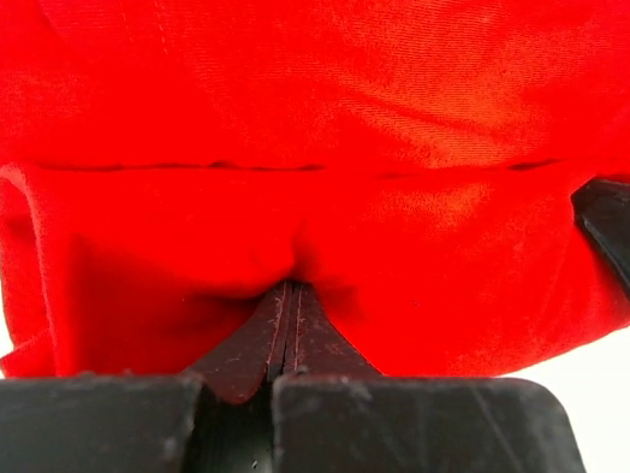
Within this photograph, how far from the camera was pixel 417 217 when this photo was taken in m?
0.14

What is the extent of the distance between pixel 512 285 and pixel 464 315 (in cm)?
2.2

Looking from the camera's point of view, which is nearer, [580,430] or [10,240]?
[10,240]

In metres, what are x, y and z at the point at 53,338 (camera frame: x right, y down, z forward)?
(-0.064, 0.025, 0.114)

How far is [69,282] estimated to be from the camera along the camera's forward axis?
0.11 metres

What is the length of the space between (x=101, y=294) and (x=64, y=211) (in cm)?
2.3

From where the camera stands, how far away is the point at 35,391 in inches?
1.32

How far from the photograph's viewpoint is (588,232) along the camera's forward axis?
182 mm

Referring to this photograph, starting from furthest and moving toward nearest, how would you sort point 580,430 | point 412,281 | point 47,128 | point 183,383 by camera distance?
point 580,430, point 412,281, point 47,128, point 183,383

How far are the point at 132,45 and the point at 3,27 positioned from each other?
26mm

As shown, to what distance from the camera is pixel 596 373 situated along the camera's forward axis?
27.5 centimetres

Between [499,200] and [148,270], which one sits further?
[499,200]

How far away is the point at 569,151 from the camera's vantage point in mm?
173

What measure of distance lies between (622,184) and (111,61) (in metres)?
0.18

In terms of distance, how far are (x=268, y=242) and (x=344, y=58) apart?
53 millimetres

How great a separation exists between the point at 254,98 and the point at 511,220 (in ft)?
0.32

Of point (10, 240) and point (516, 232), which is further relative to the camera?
point (516, 232)

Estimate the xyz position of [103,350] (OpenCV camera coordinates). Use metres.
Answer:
(-0.055, 0.030, 0.121)

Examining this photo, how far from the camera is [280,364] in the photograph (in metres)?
0.08

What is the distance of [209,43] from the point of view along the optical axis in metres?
0.11

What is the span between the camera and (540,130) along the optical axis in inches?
6.38

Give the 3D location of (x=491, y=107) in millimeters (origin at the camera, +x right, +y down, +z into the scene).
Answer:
(56, -41, 150)

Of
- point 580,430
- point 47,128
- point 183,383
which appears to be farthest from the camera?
point 580,430
